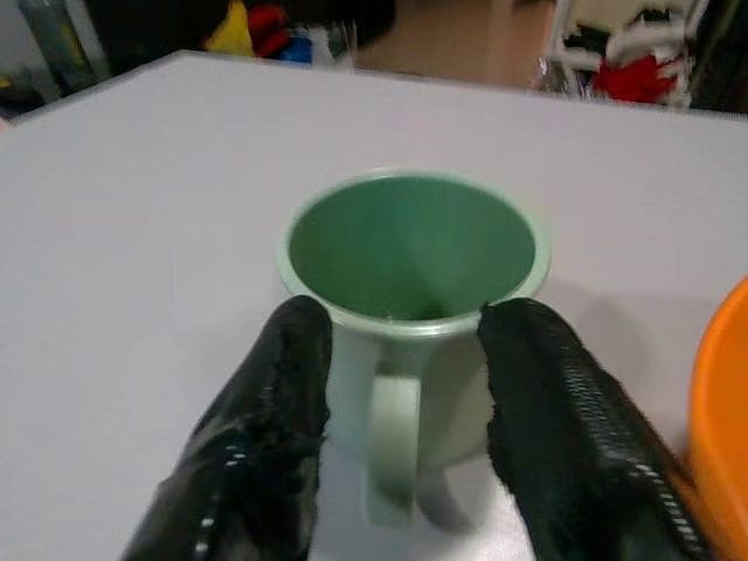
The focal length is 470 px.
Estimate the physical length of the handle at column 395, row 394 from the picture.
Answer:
Approx. 3.9 centimetres
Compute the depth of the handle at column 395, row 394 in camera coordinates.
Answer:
Approx. 12.2 centimetres
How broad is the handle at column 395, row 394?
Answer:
Approx. 1.3 centimetres
